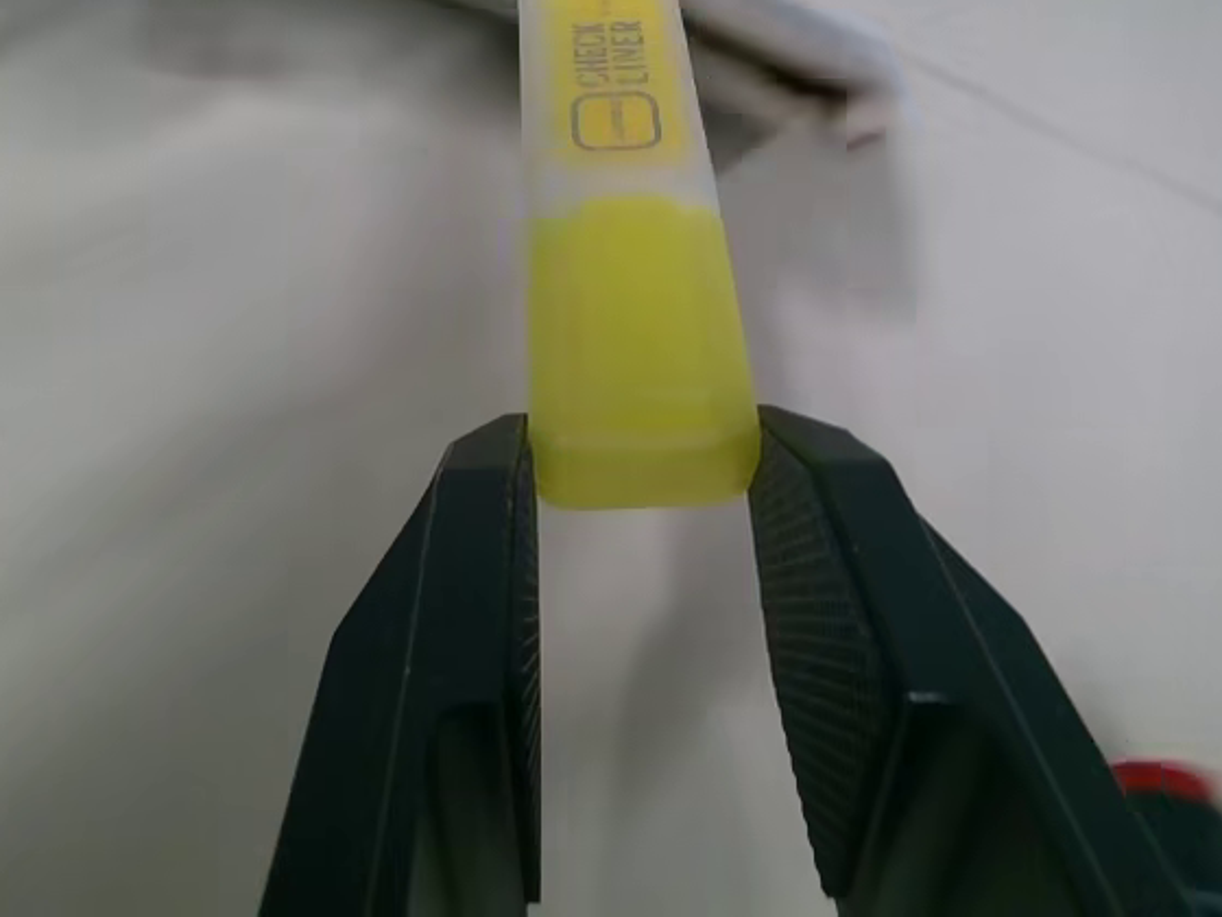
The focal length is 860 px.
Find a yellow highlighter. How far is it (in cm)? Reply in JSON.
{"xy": [642, 402], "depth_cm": 9.0}
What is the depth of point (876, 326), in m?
0.197
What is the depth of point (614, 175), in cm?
10.6
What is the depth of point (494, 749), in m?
0.060
